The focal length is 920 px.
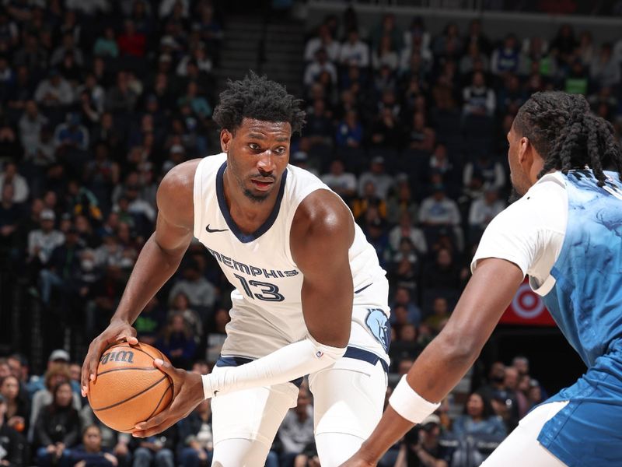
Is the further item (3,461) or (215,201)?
(3,461)

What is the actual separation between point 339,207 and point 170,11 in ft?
39.3

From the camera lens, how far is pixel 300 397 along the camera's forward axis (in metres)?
9.35

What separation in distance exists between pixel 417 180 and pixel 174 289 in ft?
12.9

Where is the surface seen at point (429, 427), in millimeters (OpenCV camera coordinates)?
(1181, 1932, 9148)

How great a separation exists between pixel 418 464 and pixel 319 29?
8.15m

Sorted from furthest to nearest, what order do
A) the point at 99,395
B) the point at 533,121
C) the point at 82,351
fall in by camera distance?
the point at 82,351 → the point at 99,395 → the point at 533,121

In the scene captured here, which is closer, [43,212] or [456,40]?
[43,212]

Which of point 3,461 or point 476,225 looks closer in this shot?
point 3,461

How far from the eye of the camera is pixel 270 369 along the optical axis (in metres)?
3.76

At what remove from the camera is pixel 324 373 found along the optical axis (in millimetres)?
3992

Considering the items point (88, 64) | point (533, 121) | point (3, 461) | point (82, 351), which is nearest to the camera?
point (533, 121)

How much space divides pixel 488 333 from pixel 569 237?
396 millimetres

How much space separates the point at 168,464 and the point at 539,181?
272 inches

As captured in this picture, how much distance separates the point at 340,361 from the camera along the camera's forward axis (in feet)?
13.1

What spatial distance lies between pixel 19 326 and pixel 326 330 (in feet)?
25.6

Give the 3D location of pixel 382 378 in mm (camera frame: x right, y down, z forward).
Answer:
(313, 638, 4043)

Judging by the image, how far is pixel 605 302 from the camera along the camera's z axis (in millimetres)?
2613

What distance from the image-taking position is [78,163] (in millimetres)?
12578

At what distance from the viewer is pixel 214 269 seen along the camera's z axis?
37.8ft

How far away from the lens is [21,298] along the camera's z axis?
416 inches

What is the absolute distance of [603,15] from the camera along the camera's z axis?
16.5m

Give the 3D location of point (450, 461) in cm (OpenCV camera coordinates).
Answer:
(139, 227, 915)
